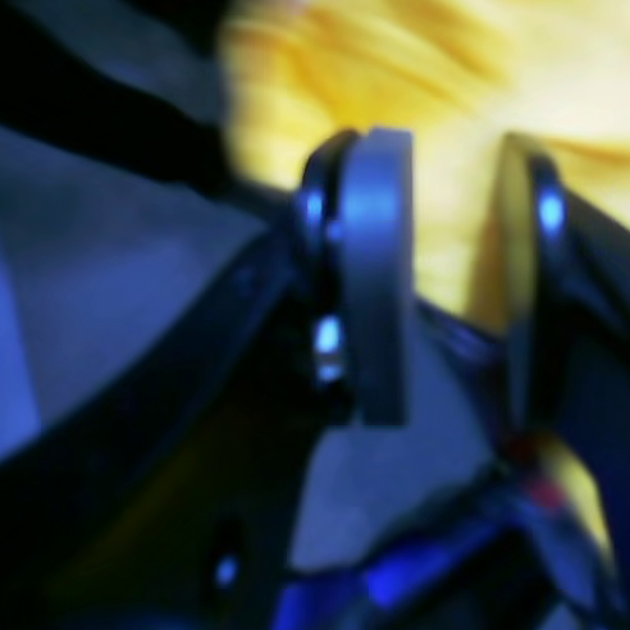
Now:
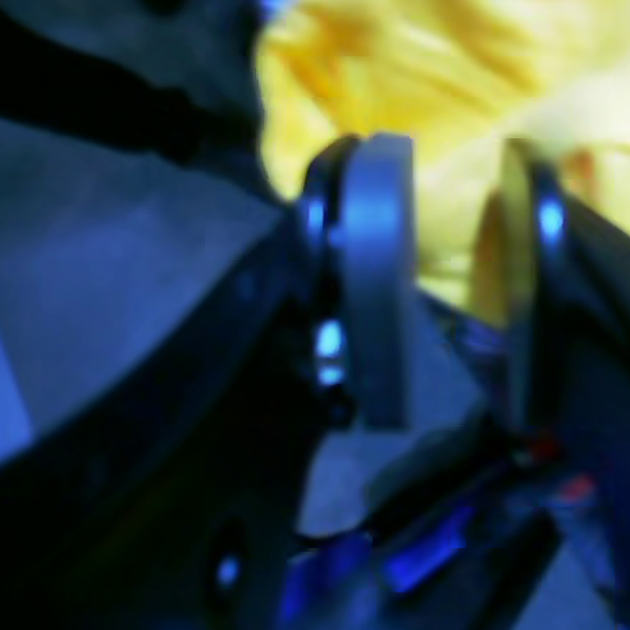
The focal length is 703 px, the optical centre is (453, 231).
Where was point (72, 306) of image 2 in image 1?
[97, 334]
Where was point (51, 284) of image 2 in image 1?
[79, 311]
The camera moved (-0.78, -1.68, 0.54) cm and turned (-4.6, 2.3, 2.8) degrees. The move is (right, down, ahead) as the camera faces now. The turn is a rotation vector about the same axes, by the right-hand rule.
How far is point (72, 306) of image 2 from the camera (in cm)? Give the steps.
Match in image 1: (97, 334)
Lens distortion: small
With the camera's turn undone = (97, 334) rotated by (4.6, -2.3, -2.8) degrees = (69, 297)
Shift in y = 297 - 306 = -9 px, too small to triangulate
Depth by eye ~ 126.9 cm
